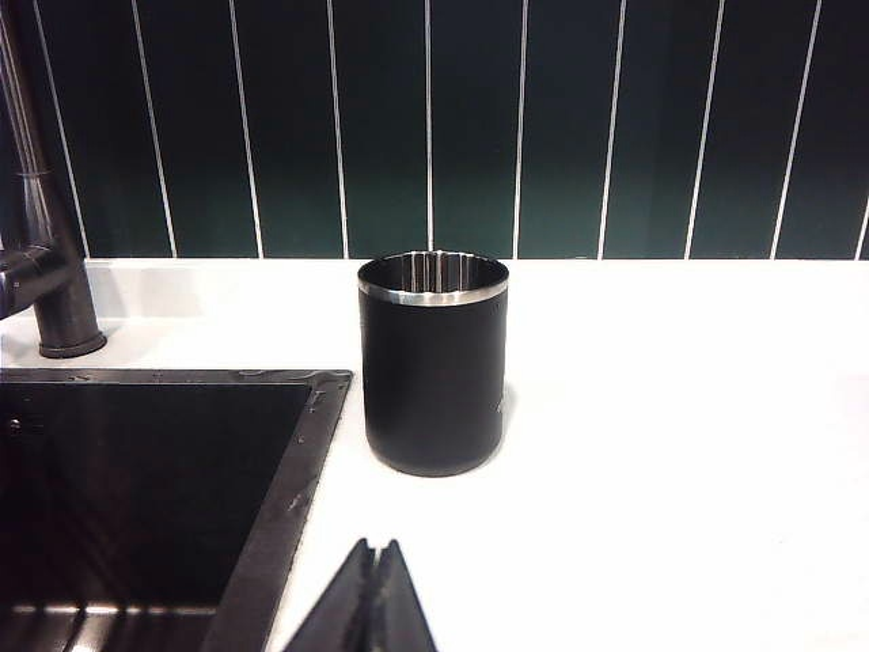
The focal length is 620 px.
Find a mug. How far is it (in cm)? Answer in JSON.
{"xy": [432, 361], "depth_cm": 32.1}
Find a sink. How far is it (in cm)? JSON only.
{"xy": [137, 491], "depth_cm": 47.0}
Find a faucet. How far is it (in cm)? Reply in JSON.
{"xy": [48, 260], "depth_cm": 46.4}
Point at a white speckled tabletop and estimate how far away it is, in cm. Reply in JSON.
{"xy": [679, 435], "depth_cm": 39.0}
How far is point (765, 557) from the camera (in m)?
0.29
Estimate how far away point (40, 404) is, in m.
0.45
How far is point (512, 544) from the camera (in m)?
0.30
